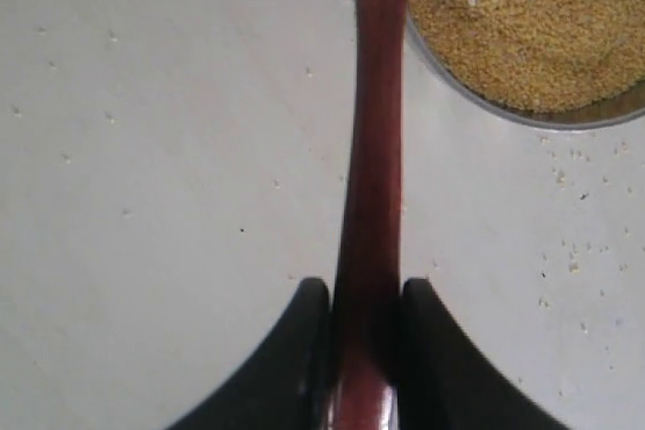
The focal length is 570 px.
(1) Which side of the yellow millet located at (x=549, y=12) would you tap to send it toward the middle of the picture, left or right?
[A] left
[B] right
Solution: [B] right
(2) If you had to point to where the yellow millet located at (x=549, y=12) is, would you point left or right of centre?
[A] right
[B] left
Solution: [A] right
